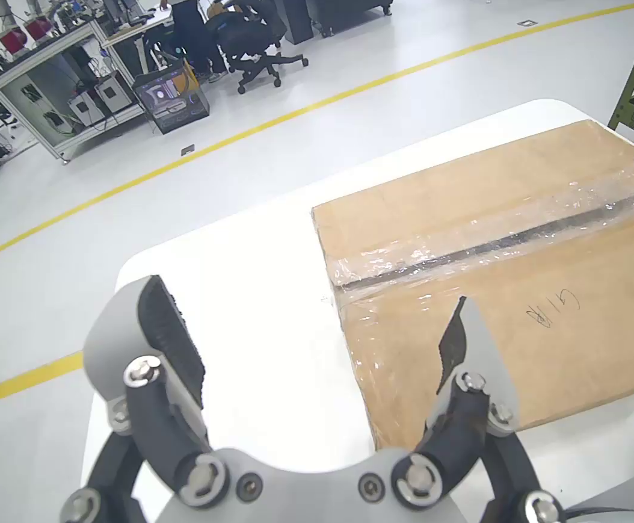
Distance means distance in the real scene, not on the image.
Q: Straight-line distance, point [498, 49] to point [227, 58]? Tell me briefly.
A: 2.17 m or so.
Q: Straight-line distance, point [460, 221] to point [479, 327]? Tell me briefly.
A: 0.17 m or so.
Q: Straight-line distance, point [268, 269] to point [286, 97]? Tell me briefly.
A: 2.33 m or so.
